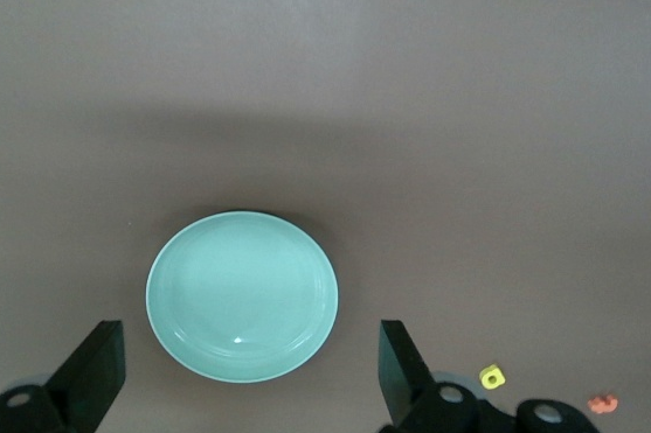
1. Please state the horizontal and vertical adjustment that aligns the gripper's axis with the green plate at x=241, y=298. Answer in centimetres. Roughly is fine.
Left 3 cm, down 11 cm
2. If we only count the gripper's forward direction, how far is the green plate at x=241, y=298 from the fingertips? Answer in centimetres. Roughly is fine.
Roughly 31 cm
